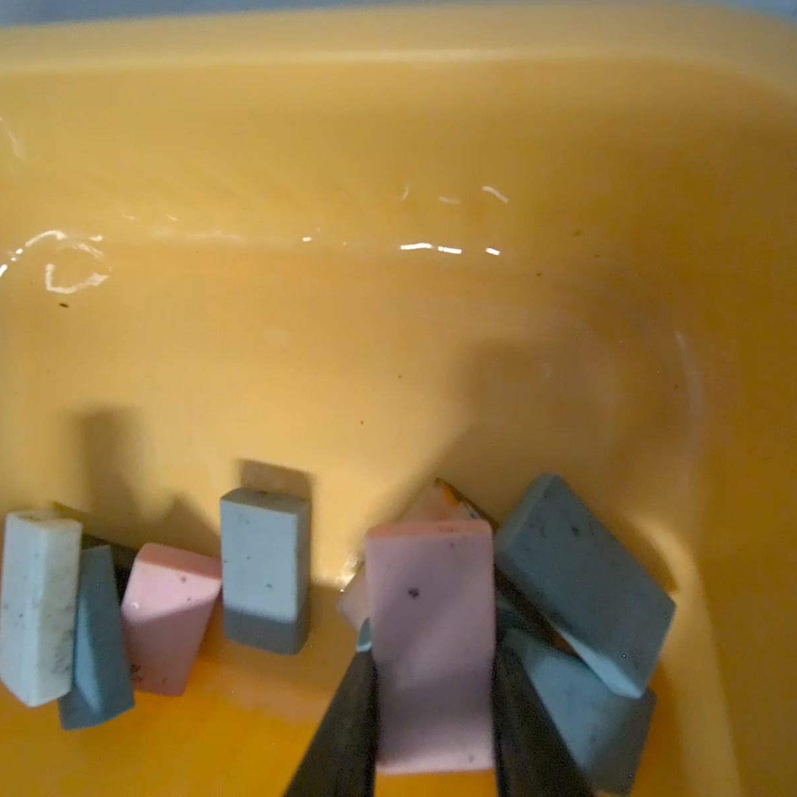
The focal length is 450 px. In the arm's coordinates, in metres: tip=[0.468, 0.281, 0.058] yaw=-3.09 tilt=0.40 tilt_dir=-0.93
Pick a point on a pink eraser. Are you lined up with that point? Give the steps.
Pink eraser: at (433, 586)
Going straight down, the gripper lands at: (425, 668)
Gap right in the image ≈ 0.003 m
Gap up in the image ≈ 0.021 m
Image right, in the arm's axes = (cos(yaw), sin(yaw)) = (cos(-3.09), sin(-3.09)) = (-0.999, -0.052)
Image up, in the arm's axes = (-sin(yaw), cos(yaw)) = (0.052, -0.999)
Move = gap right · image right + gap up · image up = 0.003 · (-0.999, -0.052) + 0.021 · (0.052, -0.999) = (-0.002, -0.021) m
Goal = tip + move = (0.468, 0.281) + (-0.002, -0.021) = (0.466, 0.260) m
Length of the move = √((-0.002)² + (-0.021)²) = 0.021 m
Lined up (within 0.02 m)? 0.021 ≥ 0.02, so no
